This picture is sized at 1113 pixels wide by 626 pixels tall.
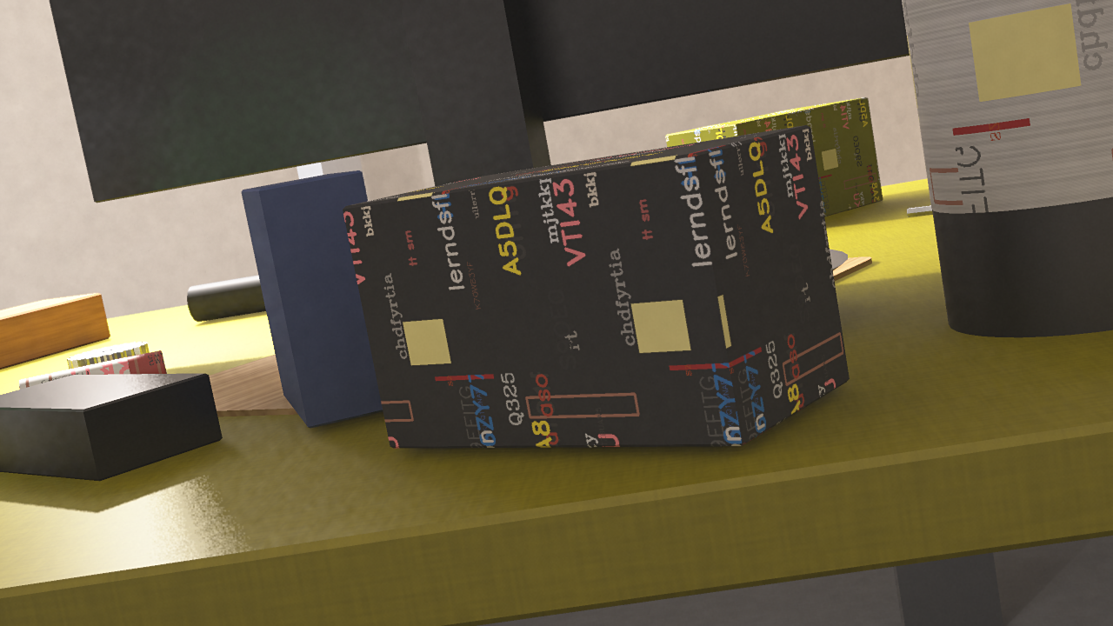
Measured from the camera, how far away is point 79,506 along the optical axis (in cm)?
44.2

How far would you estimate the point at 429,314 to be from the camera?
1.345 feet

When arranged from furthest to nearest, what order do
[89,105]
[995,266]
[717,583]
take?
[89,105], [995,266], [717,583]

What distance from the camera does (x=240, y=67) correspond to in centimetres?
77.6

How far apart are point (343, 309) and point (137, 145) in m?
0.37

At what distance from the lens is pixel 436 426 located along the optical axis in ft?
1.37

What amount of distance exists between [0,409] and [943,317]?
34.0 centimetres

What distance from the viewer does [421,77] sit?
71.2 centimetres

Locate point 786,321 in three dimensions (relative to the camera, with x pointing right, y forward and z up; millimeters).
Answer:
(62, 381, -2)

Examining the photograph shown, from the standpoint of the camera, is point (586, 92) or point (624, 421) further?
point (586, 92)

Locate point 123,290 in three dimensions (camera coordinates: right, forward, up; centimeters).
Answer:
(-122.2, 397.8, 6.3)

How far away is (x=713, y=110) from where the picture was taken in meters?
5.08

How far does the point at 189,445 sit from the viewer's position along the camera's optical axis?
50.0 centimetres

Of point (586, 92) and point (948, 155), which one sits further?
point (586, 92)

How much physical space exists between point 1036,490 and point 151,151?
1.972ft

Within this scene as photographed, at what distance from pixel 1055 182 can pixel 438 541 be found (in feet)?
0.71

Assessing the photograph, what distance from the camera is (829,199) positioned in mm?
910
